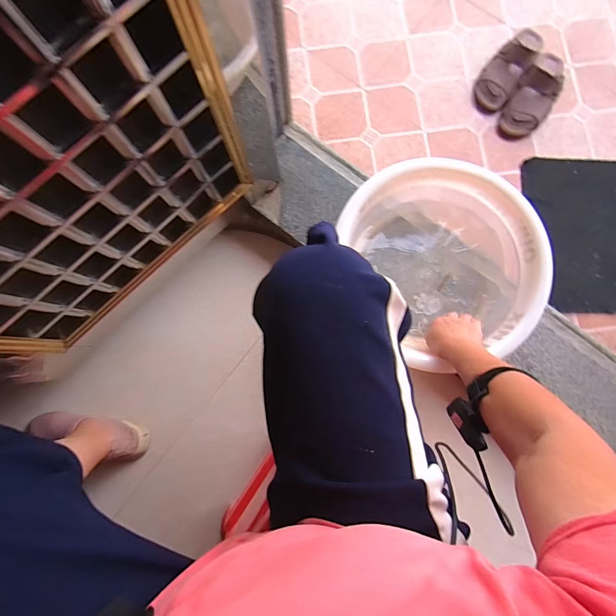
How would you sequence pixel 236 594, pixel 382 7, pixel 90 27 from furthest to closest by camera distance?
pixel 382 7 → pixel 90 27 → pixel 236 594

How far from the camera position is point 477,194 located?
2.221 feet

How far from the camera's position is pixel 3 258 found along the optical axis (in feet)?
1.384

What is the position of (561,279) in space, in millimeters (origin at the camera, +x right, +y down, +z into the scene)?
(629, -71, 876)

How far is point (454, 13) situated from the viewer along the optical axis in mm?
964

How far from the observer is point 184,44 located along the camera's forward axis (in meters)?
0.377

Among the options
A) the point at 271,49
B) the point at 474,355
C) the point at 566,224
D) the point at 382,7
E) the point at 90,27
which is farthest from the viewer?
the point at 382,7

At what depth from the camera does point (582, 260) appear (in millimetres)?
863

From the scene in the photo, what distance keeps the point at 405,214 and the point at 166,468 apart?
30.42 inches

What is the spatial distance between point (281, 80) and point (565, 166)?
2.409 feet

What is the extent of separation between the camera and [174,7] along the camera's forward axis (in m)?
0.341

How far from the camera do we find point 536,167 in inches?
34.83

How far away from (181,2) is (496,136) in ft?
2.772

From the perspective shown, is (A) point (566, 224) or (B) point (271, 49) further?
(A) point (566, 224)

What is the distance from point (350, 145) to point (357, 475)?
0.822m

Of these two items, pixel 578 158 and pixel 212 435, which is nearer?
pixel 212 435

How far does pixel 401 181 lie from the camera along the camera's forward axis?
26.02 inches

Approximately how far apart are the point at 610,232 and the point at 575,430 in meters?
0.776

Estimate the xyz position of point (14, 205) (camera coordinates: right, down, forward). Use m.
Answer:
(-0.312, -0.109, 0.376)

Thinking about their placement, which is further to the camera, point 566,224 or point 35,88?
point 566,224

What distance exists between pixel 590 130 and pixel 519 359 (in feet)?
2.121

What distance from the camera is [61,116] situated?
1.137 feet

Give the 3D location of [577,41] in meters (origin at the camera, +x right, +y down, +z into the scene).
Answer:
(0.720, -0.711, 0.942)
